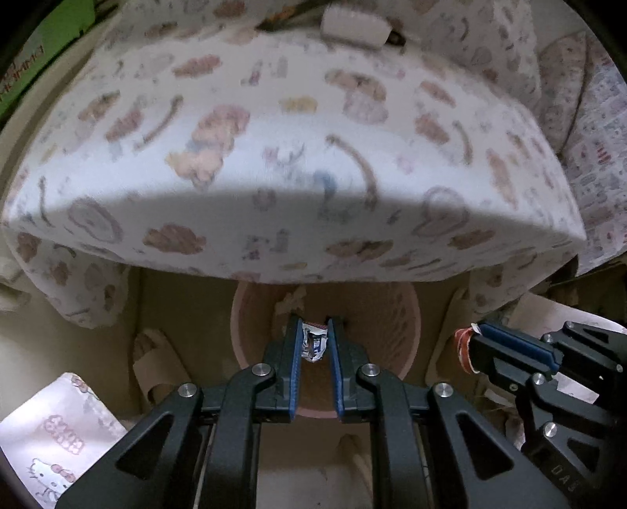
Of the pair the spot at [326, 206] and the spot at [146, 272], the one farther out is the spot at [146, 272].
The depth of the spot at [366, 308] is 419 mm.
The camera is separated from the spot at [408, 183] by 94 mm.
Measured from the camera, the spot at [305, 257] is 139 mm away.
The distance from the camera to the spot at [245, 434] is 50 mm.
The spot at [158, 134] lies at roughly 82 mm from the camera.
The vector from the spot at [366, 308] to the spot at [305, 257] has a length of 310 mm.
